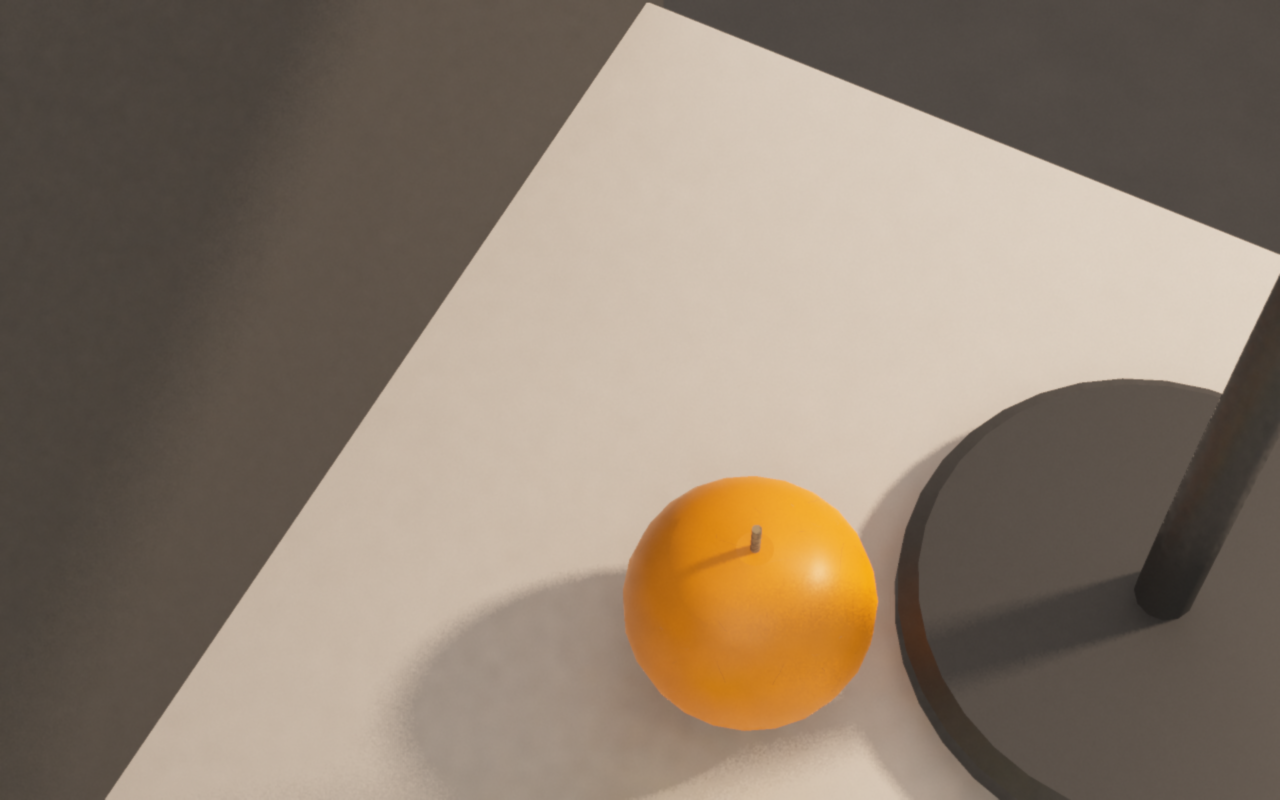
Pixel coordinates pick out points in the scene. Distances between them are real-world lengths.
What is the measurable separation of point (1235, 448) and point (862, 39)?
3.858 feet

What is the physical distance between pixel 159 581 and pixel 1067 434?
0.803 ft

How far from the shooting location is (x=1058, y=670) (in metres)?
0.57

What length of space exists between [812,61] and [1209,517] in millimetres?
1139

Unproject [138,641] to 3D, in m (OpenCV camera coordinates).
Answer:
(-0.124, 0.060, 0.545)

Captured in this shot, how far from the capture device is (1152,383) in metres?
0.61

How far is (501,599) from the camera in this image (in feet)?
1.96

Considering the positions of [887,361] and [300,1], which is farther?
[887,361]

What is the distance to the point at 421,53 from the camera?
0.56 m

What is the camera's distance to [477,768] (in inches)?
22.51

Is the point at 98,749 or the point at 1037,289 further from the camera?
the point at 1037,289

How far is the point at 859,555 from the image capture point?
0.55m

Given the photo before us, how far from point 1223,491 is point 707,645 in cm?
12.7

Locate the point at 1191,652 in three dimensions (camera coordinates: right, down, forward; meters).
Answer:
(0.142, 0.065, 0.569)

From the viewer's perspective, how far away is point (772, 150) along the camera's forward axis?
675 mm

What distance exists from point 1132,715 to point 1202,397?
99 millimetres

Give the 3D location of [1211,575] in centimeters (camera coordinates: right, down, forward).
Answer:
(15.0, 4.6, 58.1)

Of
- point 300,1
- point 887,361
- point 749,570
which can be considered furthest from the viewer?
point 887,361

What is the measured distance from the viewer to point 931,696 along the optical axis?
56.7 centimetres

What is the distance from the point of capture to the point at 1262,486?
1.950 feet

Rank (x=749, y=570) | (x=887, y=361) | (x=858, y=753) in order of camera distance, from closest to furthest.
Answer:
1. (x=749, y=570)
2. (x=858, y=753)
3. (x=887, y=361)

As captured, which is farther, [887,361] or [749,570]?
[887,361]

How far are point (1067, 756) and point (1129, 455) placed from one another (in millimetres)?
91
